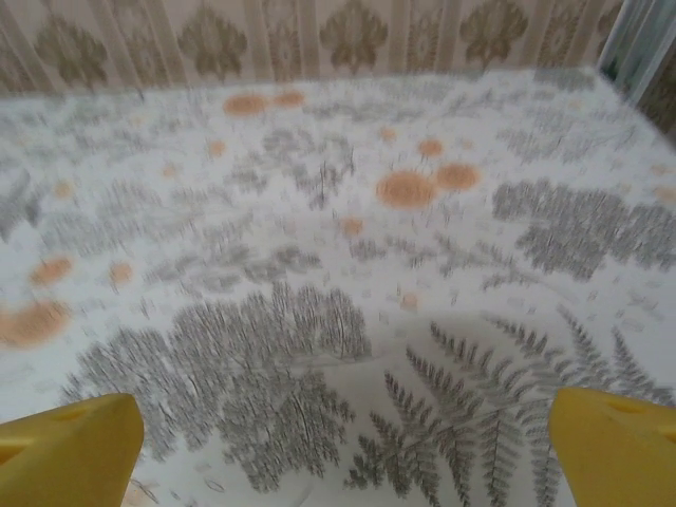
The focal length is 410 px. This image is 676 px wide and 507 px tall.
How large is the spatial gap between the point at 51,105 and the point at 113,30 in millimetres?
93

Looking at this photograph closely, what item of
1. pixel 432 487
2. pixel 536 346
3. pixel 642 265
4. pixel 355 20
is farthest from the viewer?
pixel 355 20

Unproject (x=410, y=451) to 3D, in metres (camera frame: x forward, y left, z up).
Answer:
(0.181, -0.031, -0.088)

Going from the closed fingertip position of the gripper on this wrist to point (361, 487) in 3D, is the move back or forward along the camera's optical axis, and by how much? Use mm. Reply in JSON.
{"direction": "forward", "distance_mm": 79}

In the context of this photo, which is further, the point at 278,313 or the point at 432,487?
the point at 278,313

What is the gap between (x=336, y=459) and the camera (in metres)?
0.18

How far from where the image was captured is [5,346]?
221 mm

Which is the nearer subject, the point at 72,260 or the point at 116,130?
the point at 72,260

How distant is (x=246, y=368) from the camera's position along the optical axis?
0.21 meters

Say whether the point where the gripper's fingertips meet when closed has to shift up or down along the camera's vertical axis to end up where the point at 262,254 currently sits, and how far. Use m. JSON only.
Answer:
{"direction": "up", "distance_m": 0.035}

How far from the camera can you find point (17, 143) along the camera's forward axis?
34.8 cm

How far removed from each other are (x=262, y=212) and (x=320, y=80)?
0.19 meters

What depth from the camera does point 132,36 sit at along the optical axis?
1.300 ft

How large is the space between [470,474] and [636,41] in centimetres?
43.7

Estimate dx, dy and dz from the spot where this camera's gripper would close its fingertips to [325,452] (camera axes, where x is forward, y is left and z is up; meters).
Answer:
(0.089, 0.008, -0.053)

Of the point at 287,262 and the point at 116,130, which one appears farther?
the point at 116,130

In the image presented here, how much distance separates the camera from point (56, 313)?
0.23 meters

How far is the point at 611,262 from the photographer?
24.5cm

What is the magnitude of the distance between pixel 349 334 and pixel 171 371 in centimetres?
9.3

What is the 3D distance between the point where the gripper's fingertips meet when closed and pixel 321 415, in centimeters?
10.7

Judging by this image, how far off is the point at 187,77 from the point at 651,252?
43.3cm

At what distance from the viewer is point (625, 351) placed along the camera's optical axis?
207 mm

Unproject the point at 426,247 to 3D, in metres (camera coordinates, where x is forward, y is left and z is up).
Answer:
(0.257, -0.053, 0.003)

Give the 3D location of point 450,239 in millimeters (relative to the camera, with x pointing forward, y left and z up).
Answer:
(261, -69, 9)

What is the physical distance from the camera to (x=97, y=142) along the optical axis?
346 millimetres

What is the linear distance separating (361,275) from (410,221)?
0.181ft

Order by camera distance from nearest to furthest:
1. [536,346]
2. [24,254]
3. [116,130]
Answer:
[536,346] < [24,254] < [116,130]
